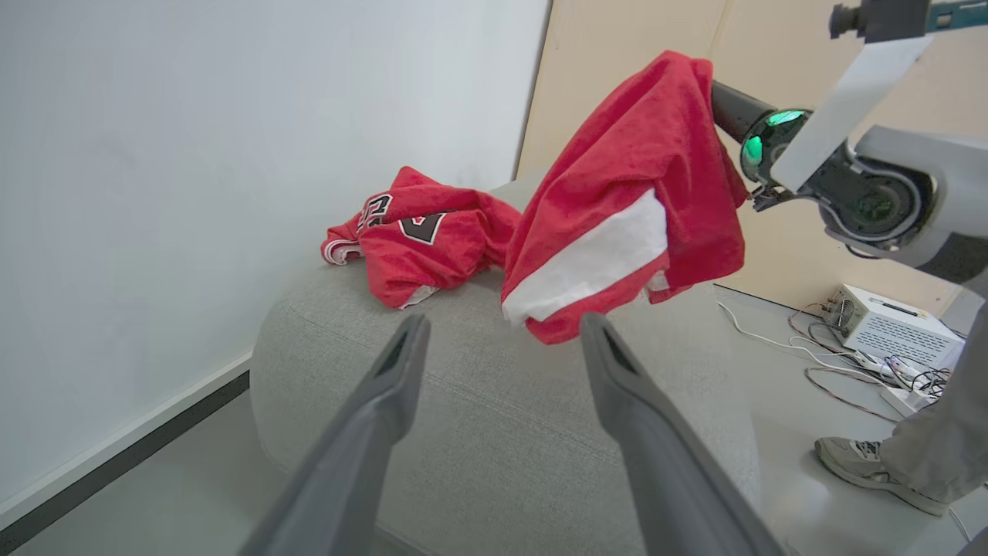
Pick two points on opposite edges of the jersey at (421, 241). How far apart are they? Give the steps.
True size ~ 15.9 cm
Edges: (368, 287), (481, 192)
Size in pixels = sqrt((481 - 368)**2 + (287 - 192)**2) = 148 px
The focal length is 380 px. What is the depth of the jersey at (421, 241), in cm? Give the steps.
Depth = focal length * true size / size in pixels = 380 * 15.9 / 148 = 40.8 cm
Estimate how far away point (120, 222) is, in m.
0.423
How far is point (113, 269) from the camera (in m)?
0.432
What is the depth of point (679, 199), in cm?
24.2
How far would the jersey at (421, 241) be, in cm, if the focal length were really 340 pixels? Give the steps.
Depth = focal length * true size / size in pixels = 340 * 15.9 / 148 = 36.5 cm
